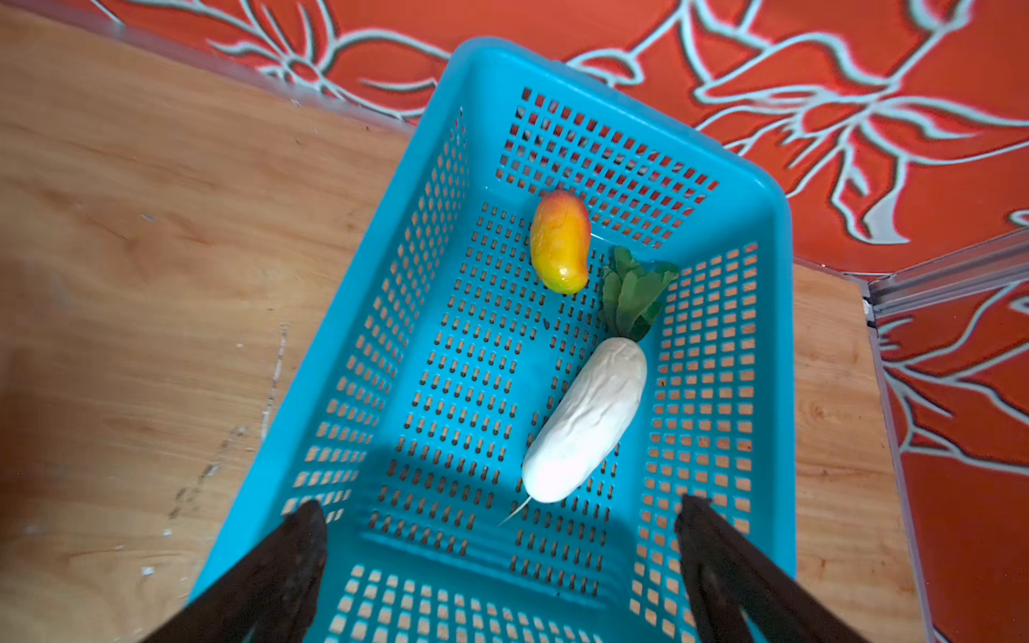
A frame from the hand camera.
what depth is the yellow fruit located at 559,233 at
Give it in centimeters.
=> 28.5 centimeters.
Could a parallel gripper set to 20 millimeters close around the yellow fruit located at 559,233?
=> No.
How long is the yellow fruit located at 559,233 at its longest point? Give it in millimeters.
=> 79 millimeters.
